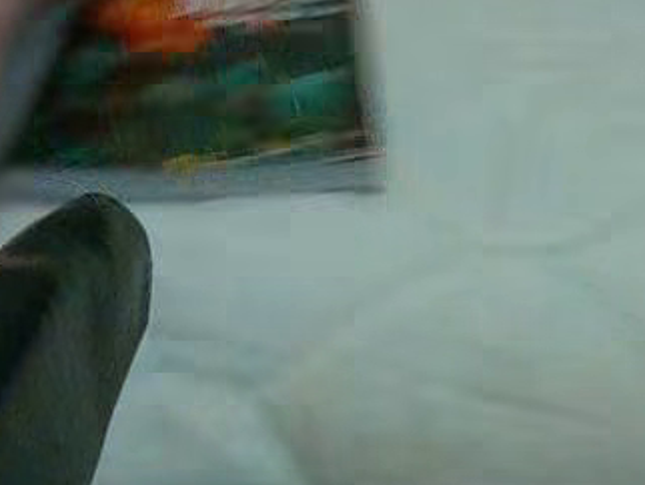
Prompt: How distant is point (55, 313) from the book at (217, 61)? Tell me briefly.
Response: About 13.2 in apart.

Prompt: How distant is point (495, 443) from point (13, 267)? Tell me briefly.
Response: About 9.7 in apart.

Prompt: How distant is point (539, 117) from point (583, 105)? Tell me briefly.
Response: About 1.0 in apart.

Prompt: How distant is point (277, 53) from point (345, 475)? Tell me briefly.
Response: About 8.0 in apart.

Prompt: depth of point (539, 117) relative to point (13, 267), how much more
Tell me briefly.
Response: Around 11.7 in, I think.

